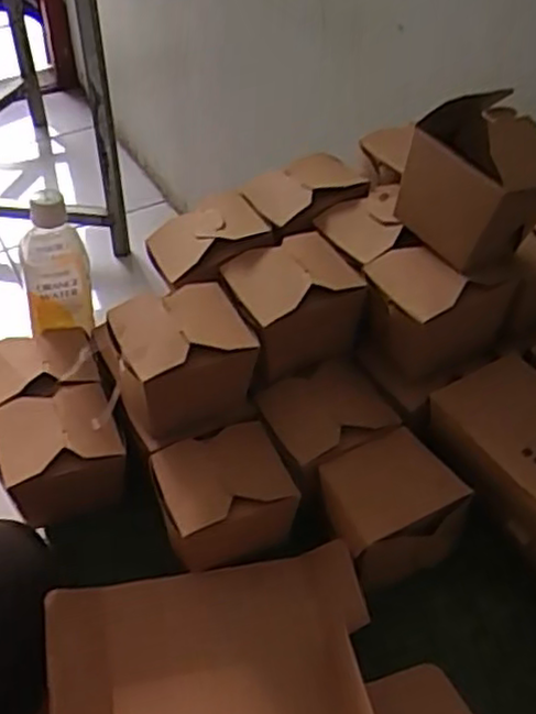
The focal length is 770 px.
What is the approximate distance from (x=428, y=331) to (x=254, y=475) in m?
0.18

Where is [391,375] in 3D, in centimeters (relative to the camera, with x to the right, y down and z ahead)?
(10.4, 1.6, 65.9)

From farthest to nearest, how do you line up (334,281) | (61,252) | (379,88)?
(379,88) > (61,252) > (334,281)

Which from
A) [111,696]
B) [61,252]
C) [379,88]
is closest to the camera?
[111,696]

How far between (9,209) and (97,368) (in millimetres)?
1091

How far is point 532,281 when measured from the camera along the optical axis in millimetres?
650

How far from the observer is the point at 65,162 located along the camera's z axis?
213.6 centimetres

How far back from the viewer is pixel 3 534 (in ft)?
1.95

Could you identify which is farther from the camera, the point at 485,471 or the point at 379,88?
the point at 379,88

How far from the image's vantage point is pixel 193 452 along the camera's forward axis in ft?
2.02

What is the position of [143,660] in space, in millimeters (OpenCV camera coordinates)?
(-93, 228, 575)

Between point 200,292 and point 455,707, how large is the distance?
1.182 feet

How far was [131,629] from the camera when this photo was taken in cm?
58.4

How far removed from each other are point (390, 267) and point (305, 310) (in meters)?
0.09

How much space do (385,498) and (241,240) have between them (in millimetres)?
242

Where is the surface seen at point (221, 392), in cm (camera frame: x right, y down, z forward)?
(-3.7, 2.8, 61.7)

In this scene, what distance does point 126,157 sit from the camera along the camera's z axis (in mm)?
1809

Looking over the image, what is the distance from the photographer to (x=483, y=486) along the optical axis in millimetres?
605

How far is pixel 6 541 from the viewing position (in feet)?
1.94

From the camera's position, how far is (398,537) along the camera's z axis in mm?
572

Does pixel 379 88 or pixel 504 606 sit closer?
pixel 504 606

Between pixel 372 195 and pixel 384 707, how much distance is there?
0.42m

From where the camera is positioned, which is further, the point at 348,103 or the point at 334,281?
the point at 348,103
